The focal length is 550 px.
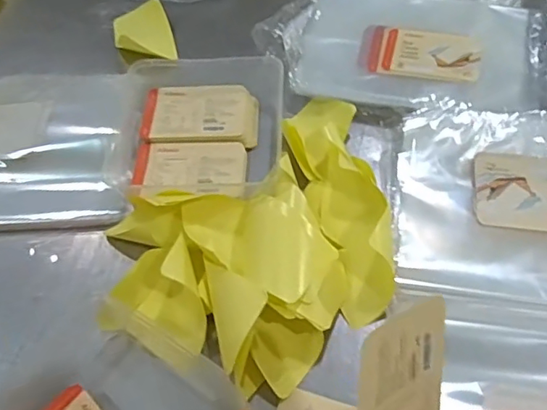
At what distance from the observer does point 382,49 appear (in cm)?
74.4

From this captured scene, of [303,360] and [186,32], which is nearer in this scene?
[303,360]

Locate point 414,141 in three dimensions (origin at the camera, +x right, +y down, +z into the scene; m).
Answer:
(0.167, -0.075, 0.637)

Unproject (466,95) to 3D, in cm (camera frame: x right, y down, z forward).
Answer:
(24.9, -14.1, 68.5)

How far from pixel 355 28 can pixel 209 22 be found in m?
0.22

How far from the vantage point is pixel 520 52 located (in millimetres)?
718

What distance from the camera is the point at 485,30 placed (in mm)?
730

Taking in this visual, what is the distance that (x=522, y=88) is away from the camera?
0.69 meters

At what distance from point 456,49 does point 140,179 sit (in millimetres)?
446

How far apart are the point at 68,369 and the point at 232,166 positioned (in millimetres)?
276

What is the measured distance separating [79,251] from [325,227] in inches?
11.01

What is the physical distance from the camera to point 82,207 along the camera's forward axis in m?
0.69

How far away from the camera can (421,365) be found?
350 millimetres

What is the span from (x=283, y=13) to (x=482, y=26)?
28.1cm

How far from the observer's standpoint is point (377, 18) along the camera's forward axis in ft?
2.56

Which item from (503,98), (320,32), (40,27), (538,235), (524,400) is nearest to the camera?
(524,400)

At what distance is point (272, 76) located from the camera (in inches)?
27.37

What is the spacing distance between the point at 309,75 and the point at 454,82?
0.19m

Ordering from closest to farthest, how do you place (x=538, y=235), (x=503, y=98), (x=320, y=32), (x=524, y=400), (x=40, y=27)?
(x=524, y=400) → (x=538, y=235) → (x=503, y=98) → (x=320, y=32) → (x=40, y=27)

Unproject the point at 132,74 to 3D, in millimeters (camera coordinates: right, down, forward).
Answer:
(-184, -172, 727)

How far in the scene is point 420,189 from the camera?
621mm

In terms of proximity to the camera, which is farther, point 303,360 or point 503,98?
point 503,98
